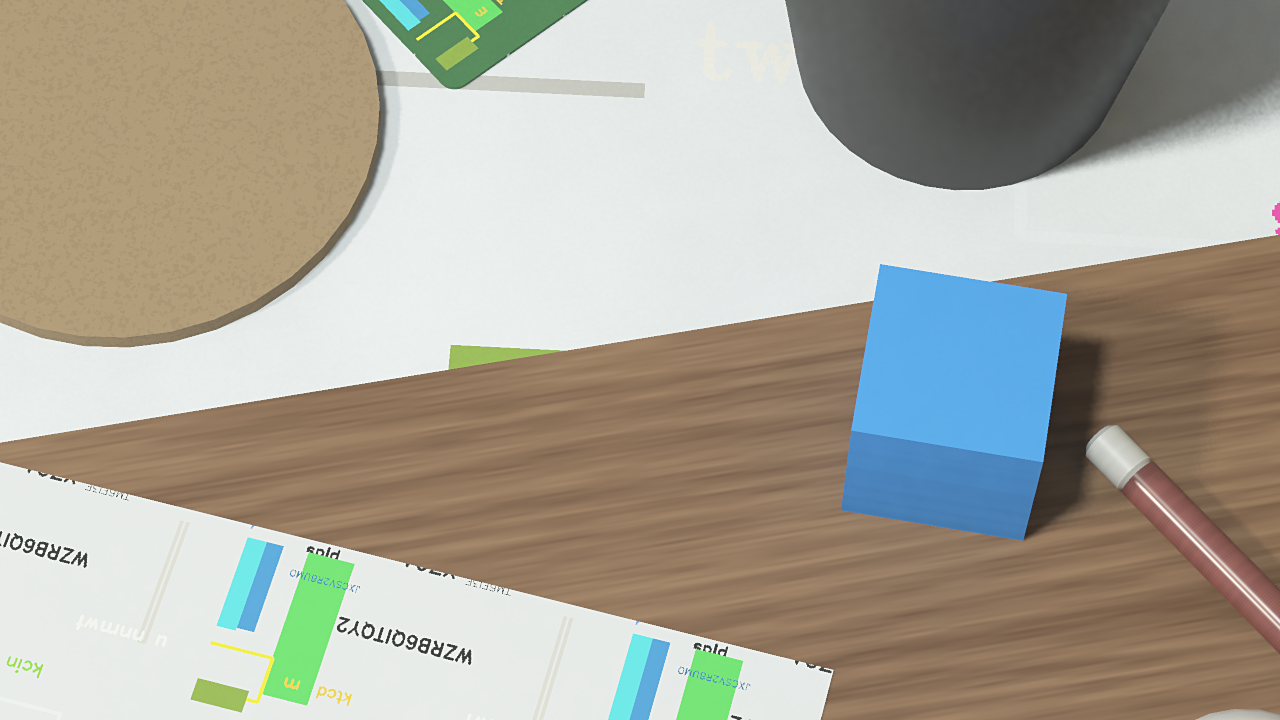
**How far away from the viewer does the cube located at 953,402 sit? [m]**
Around 0.55 m.

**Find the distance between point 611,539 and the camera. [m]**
It's 0.58 m away.

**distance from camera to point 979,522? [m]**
I'd say 0.57 m.

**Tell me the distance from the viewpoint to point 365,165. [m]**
Close to 0.61 m.

